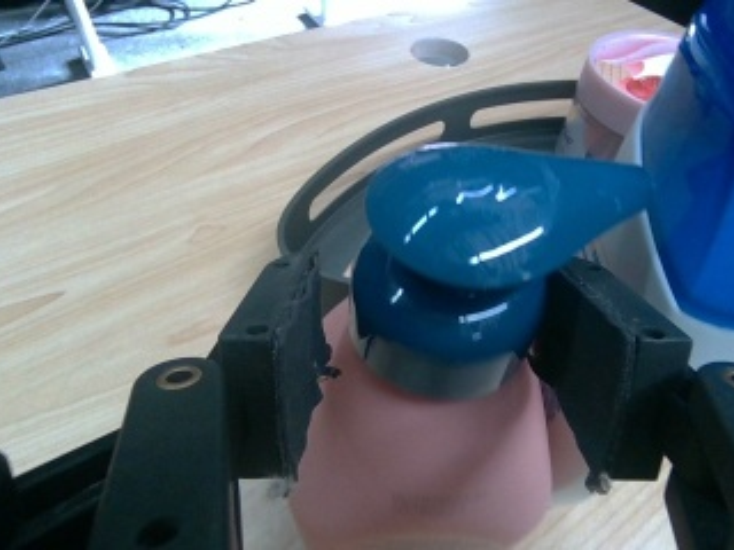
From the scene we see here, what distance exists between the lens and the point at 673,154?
89 millimetres

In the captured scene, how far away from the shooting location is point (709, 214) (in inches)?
3.21

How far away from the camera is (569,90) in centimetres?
31.9

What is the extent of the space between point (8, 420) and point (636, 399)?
23.0 cm

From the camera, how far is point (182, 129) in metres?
0.335

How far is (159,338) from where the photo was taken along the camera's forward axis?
23.1cm

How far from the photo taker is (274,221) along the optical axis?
0.282m

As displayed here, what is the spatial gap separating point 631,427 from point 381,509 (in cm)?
6.5

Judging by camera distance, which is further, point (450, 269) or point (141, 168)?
point (141, 168)

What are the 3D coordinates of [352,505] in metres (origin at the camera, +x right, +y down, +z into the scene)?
(-0.003, 0.055, 0.120)

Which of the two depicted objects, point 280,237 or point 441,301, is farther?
point 280,237

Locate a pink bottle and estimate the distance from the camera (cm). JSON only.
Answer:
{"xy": [416, 470], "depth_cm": 11.4}

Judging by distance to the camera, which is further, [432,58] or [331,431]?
[432,58]

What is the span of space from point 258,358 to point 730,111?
82 mm

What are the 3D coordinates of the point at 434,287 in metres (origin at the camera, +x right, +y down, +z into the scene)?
(0.011, 0.002, 0.083)

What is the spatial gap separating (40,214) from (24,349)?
9.0 centimetres

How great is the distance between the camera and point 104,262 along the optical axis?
25.9 cm

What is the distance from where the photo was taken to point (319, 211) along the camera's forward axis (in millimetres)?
272
